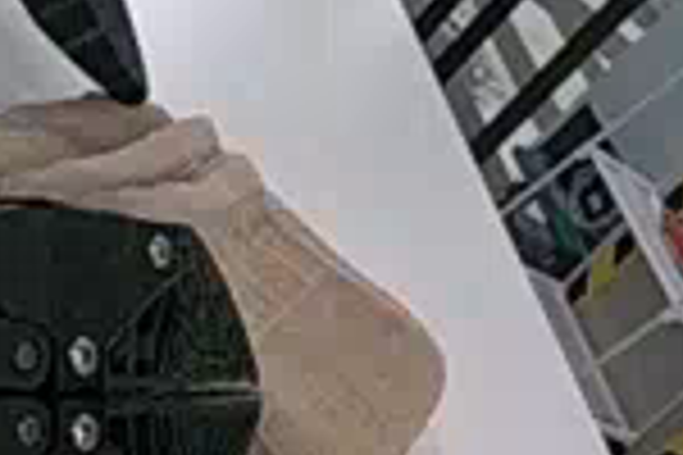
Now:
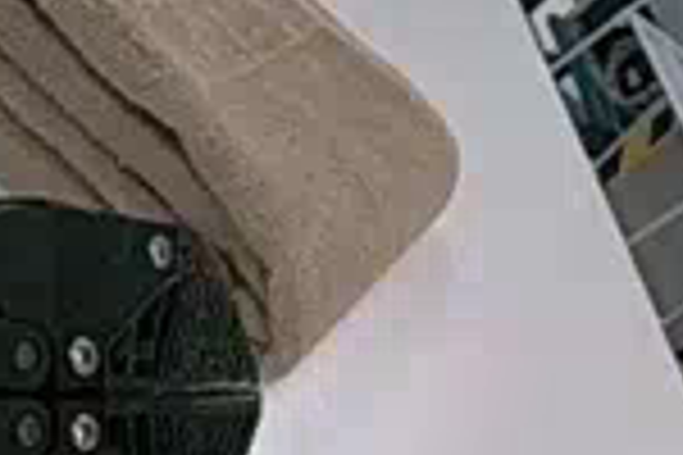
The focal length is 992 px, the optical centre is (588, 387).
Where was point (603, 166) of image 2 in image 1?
[570, 288]
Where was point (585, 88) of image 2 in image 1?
[549, 214]
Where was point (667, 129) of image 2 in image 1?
[629, 252]
